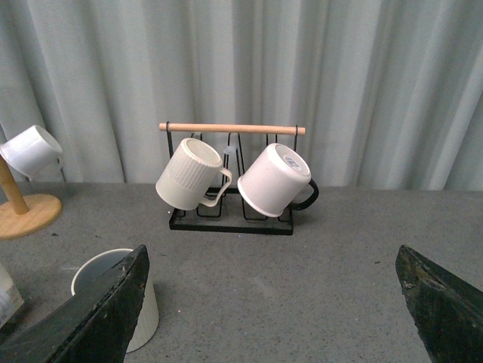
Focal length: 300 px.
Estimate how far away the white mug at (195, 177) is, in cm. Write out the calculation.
True size ≈ 11.5 cm
Edges: (175, 207), (214, 149)
Apparent size = √((214 - 175)² + (207 - 149)²) = 70 px
Distance from the camera = focal length × true size / apparent size = 300 × 11.5 / 70 = 49.3 cm
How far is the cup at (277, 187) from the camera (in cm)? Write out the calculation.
True size ≈ 11.0 cm
Edges: (257, 210), (303, 160)
Apparent size = √((303 - 257)² + (210 - 160)²) = 68 px
Distance from the camera = focal length × true size / apparent size = 300 × 11.0 / 68 = 48.5 cm
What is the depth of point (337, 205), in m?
0.625
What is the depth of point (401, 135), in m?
0.627
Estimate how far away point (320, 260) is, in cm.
48.5
